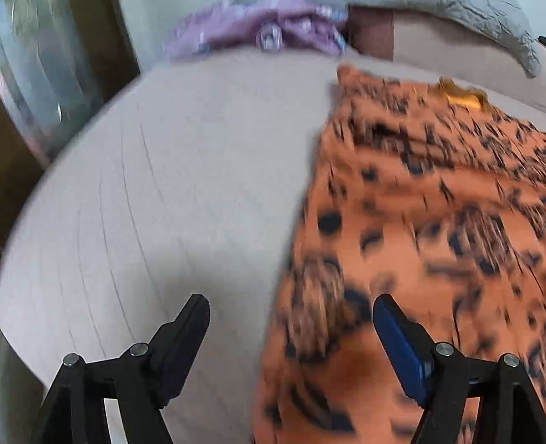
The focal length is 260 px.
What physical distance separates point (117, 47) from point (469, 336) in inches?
48.54

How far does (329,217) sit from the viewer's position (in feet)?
0.64

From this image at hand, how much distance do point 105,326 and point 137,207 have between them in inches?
5.05

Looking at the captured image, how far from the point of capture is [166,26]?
0.79 metres

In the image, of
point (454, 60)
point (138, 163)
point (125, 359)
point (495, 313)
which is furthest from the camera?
point (454, 60)

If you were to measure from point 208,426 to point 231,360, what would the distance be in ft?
0.17

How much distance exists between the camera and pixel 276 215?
0.735ft

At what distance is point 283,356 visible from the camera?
146mm

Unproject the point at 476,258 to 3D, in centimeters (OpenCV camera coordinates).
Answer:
(16.0, 2.8, 15.5)

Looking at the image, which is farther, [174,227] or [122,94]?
[122,94]

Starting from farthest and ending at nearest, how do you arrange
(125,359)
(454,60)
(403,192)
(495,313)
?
(454,60) → (403,192) → (495,313) → (125,359)

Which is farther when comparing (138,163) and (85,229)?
(138,163)

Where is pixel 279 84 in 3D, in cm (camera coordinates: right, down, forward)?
(0.7, -22.9, 38.6)

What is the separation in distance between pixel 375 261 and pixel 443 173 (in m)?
0.14

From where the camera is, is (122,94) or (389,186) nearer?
(389,186)

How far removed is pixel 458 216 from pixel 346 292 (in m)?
0.13

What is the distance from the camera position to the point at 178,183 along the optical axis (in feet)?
0.86

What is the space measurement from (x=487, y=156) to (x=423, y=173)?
0.418 ft

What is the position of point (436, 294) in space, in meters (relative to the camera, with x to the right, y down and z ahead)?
(0.114, 0.051, 0.149)

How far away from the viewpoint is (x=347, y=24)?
514 millimetres

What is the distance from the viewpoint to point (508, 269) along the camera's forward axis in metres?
0.14

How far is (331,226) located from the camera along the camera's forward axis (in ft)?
0.62

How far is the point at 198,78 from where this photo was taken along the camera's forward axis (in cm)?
45.1
